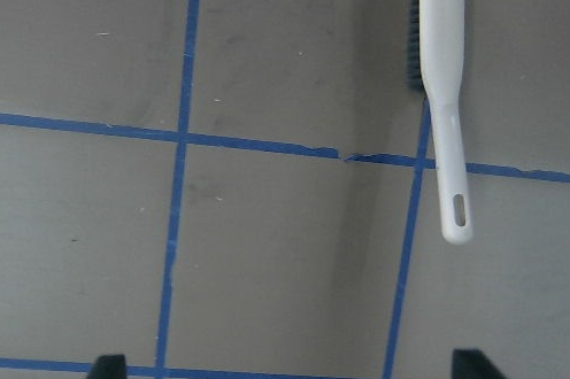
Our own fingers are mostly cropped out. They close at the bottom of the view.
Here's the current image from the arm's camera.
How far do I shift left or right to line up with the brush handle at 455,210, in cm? 17.1 centimeters right
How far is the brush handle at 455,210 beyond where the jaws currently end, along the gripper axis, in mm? approx. 316 millimeters
